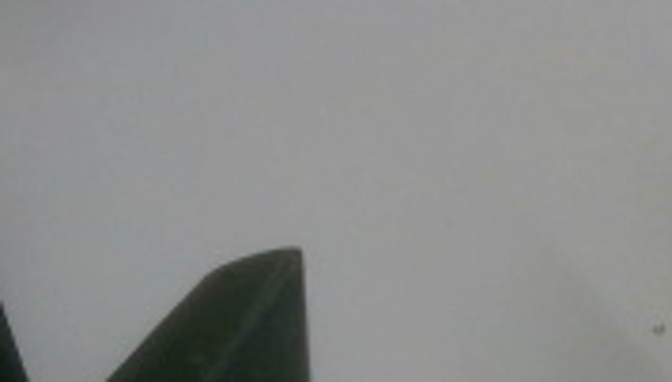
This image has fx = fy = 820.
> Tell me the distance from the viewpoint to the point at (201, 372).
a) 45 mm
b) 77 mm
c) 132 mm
b) 77 mm
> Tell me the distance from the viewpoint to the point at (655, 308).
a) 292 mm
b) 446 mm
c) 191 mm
c) 191 mm
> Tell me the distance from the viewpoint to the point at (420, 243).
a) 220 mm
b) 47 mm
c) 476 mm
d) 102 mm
a) 220 mm
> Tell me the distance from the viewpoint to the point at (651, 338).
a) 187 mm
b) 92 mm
a) 187 mm
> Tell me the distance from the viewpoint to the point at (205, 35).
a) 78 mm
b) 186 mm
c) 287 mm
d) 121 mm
c) 287 mm
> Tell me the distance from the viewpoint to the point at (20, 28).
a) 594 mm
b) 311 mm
b) 311 mm
